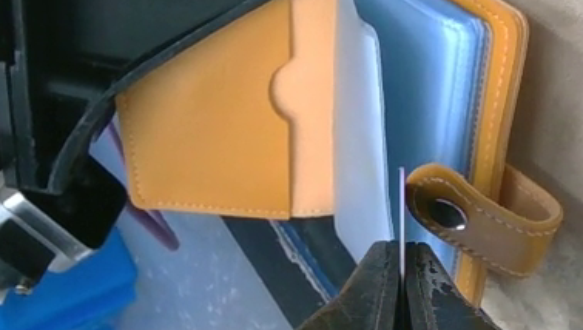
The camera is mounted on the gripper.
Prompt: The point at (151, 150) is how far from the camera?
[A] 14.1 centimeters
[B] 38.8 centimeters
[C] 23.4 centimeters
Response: [C]

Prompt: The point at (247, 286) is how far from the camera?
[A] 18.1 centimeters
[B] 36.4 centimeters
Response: [B]

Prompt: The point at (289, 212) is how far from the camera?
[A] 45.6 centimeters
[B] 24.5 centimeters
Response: [B]

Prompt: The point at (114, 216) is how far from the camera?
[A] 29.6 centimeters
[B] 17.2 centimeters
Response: [A]

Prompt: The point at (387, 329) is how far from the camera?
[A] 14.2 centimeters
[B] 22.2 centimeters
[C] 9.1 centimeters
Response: [C]

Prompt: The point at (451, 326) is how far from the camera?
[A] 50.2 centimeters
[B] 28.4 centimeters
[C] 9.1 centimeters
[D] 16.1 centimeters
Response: [C]

